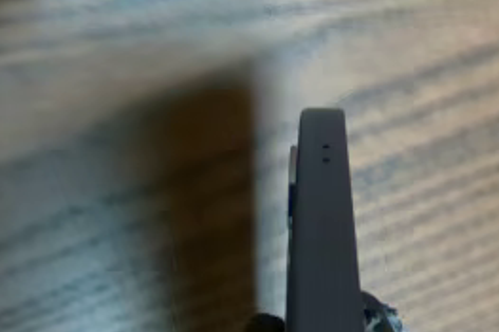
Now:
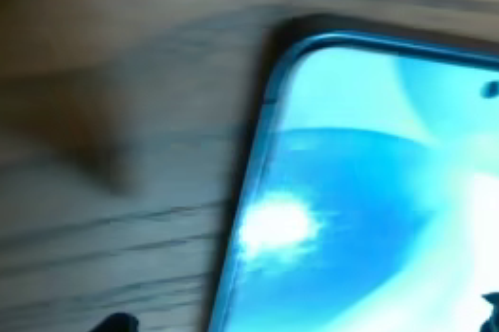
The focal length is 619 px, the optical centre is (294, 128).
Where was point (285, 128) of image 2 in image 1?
moved
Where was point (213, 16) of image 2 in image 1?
out of view
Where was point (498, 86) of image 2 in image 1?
moved
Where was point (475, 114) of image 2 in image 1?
moved
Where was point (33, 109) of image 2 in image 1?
out of view
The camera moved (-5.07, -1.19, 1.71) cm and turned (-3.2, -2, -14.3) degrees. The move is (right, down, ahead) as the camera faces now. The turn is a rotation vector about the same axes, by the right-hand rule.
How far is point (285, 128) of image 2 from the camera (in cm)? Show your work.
Same point in image 1: it moved, so can't triangulate
Depth by eye ≈ 10.4 cm
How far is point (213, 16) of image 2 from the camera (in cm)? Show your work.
Same point in image 1: out of view, so can't triangulate
Depth by eye ≈ 9.8 cm
